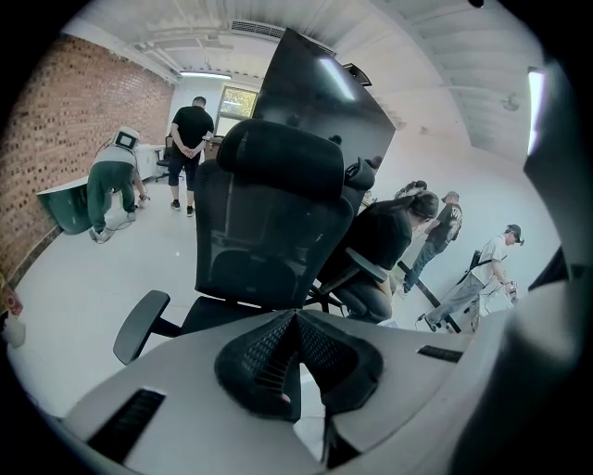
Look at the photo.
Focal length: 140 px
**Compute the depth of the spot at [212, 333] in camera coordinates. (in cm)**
It's 6.3 centimeters away.

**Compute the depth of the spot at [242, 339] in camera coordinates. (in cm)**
It's 6.2 centimeters away.

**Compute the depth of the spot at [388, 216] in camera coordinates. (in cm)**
It's 64.7 centimeters away.

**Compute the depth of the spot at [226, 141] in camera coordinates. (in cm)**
It's 20.0 centimeters away.

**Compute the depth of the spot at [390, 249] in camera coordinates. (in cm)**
It's 66.0 centimeters away.

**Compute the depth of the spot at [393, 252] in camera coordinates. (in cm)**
It's 66.2 centimeters away.

